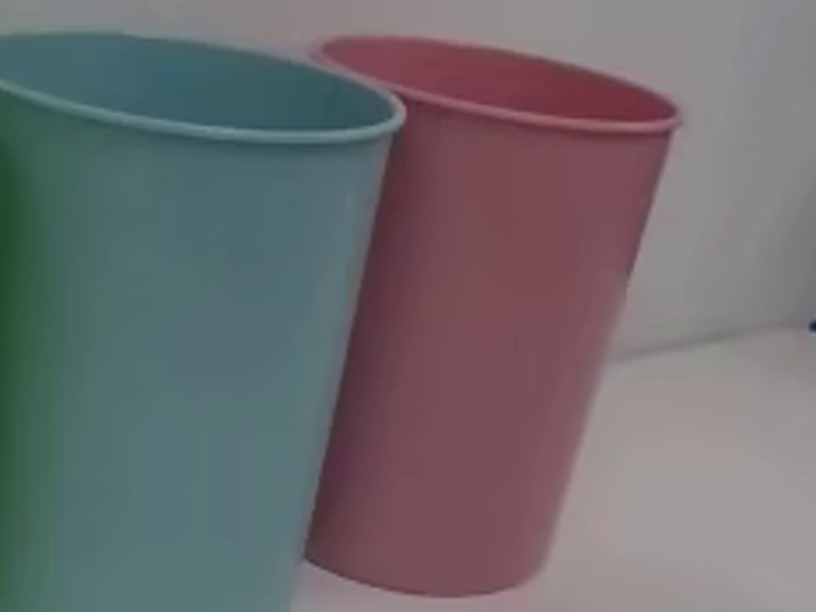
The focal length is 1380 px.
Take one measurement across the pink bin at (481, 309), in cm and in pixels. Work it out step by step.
Real size: about 26.1 cm
Edge pixels: (491, 593), (495, 51)
Size in the image = sqrt((495 - 491)^2 + (593 - 51)^2) = 542 px
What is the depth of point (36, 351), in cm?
48.5
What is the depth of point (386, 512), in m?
0.617
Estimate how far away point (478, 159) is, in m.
0.545
